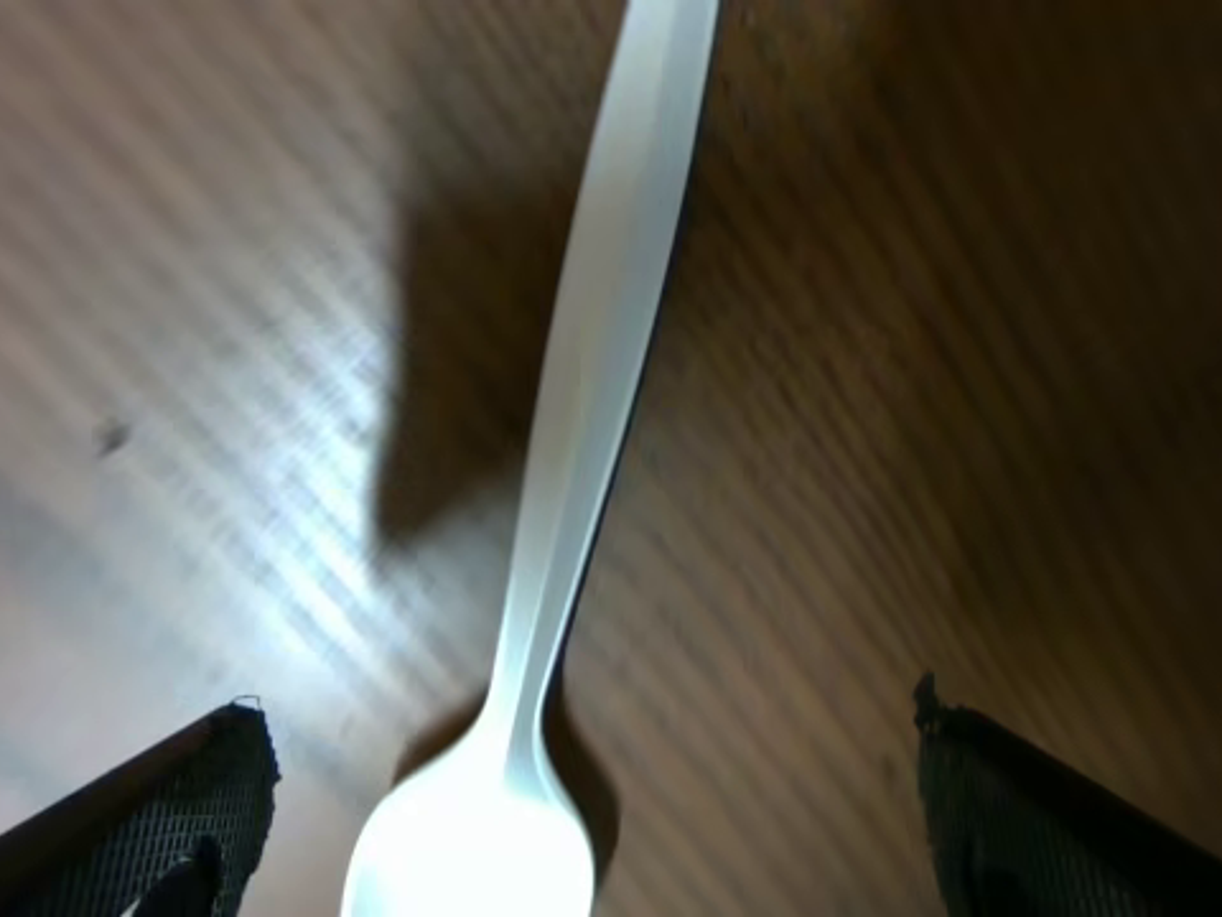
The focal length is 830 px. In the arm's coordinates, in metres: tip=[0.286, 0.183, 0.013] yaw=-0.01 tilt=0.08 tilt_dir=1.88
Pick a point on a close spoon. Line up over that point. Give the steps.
Close spoon: pixel (474, 844)
Spot straight below the gripper: (586, 626)
Gap right in the image ≈ -0.018 m
Gap up in the image ≈ -0.039 m
Image right, in the arm's axes = (cos(yaw), sin(yaw)) = (cos(-0.01), sin(-0.01)) = (1.000, -0.010)
Image up, in the arm's axes = (-sin(yaw), cos(yaw)) = (0.010, 1.000)
Move = gap right · image right + gap up · image up = -0.018 · (1.000, -0.010) + (-0.039) · (0.010, 1.000) = (-0.018, -0.039) m
New position = tip + move = (0.286, 0.183) + (-0.018, -0.039) = (0.268, 0.144) m
Distance to move = √((-0.018)² + (-0.039)²) = 0.043 m
Already lined up (within 0.02 m)? 0.043 ≥ 0.02, so no
